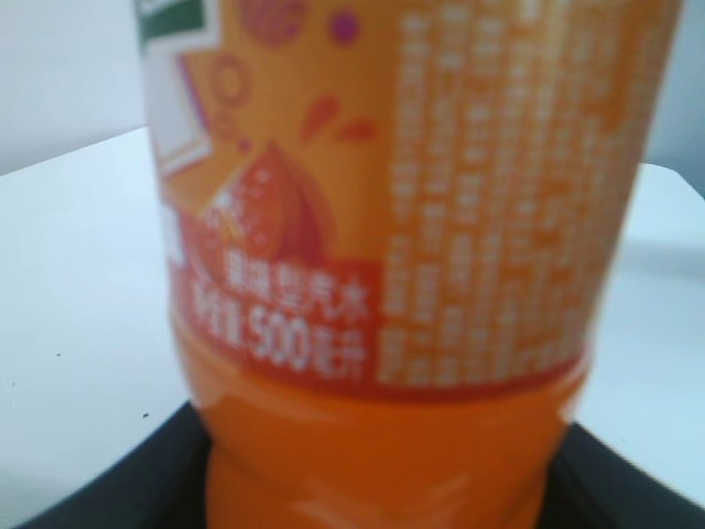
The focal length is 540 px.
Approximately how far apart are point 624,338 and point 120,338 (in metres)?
0.179

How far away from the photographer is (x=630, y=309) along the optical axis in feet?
0.706

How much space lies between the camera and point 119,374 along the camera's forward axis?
0.173 meters

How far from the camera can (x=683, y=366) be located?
0.185 m

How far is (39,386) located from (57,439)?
26 millimetres

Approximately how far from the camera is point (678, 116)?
0.391m

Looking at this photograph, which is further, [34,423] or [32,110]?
[32,110]

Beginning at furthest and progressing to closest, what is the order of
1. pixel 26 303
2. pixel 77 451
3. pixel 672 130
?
pixel 672 130
pixel 26 303
pixel 77 451

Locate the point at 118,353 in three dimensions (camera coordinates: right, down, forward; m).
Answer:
(-0.078, 0.036, 0.183)

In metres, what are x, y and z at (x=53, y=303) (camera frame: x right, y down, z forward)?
(-0.114, 0.022, 0.209)

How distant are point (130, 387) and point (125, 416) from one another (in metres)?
0.012

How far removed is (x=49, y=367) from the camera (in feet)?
0.572

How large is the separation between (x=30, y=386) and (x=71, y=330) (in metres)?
0.031

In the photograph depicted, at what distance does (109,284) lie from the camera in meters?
0.223

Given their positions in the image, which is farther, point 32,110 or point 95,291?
point 32,110

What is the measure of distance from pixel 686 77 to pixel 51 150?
47.6 centimetres

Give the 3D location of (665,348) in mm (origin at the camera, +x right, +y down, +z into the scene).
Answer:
(111, 36, 194)

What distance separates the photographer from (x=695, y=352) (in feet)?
0.635

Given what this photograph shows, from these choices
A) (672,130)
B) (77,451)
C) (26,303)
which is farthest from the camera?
(672,130)

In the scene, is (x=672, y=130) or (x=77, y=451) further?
(x=672, y=130)

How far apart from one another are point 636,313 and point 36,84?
1.402 feet

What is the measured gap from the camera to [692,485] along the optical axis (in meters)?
0.140

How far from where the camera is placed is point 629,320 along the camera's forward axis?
208 mm
